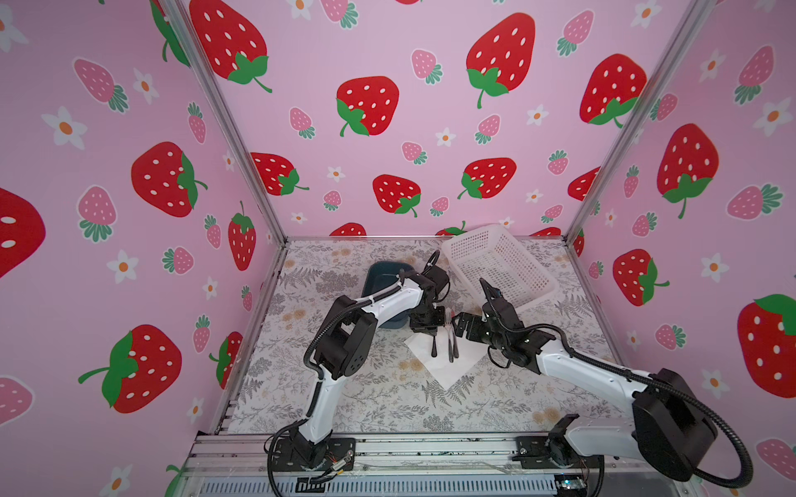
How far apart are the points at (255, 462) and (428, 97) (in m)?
1.069
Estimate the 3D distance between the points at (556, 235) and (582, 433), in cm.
87.0
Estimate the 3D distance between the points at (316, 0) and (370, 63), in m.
0.174
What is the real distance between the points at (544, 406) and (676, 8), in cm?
103.9
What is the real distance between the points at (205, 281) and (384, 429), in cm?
62.7
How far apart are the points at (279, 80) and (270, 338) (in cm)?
76.0
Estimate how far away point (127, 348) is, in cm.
59.7
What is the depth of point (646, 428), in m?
0.430
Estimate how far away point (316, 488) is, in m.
0.737
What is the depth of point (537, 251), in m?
1.203
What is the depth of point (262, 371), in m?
0.896
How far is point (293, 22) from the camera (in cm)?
73.8
